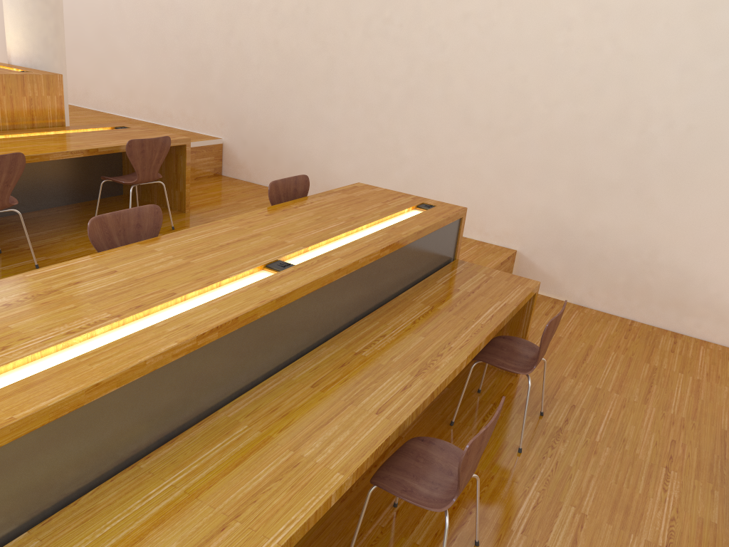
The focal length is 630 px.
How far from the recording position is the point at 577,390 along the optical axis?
3.71 meters

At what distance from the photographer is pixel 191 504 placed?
5.47 ft

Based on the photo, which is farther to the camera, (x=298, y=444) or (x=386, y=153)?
(x=386, y=153)

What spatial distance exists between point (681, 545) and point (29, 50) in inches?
213

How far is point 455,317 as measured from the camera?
3.01 m

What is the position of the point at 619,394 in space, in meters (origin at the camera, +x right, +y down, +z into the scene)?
(1.50, 0.72, 3.72)

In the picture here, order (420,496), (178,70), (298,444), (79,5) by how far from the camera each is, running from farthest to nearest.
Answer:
(79,5) → (178,70) → (420,496) → (298,444)

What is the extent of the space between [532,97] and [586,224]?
1050mm

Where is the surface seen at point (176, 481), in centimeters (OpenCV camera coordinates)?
(-52, 58, 174)

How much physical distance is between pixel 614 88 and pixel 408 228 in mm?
2299

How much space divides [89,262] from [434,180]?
352cm

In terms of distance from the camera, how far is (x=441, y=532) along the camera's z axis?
99.0 inches

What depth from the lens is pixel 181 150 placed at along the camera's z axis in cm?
496

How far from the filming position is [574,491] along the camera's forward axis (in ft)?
9.33

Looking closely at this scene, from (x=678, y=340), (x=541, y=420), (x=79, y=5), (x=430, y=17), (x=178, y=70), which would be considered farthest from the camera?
(x=79, y=5)

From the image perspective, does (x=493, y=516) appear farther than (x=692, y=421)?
No

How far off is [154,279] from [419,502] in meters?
1.20

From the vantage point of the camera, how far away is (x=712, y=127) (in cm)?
427

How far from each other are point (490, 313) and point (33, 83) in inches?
144

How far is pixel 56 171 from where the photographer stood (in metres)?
4.82

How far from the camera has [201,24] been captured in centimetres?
617

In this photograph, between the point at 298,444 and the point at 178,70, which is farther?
the point at 178,70

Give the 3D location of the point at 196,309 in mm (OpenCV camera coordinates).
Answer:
(-549, 117, 2060)
